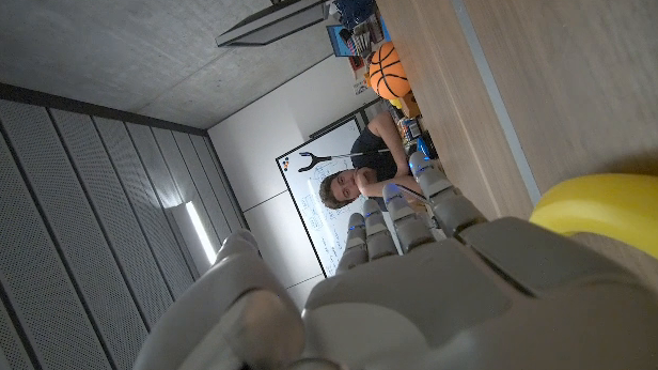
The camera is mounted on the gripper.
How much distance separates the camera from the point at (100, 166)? 1.42 meters
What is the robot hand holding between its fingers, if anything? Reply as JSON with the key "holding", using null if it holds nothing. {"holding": null}
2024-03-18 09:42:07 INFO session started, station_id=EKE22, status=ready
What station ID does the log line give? The log line gives the station ID as EKE22.
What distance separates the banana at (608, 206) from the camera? 0.13 meters
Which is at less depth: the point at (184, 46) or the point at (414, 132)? the point at (414, 132)
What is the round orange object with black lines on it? It is a basketball.
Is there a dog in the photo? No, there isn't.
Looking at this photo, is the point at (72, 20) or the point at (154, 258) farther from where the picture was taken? the point at (154, 258)
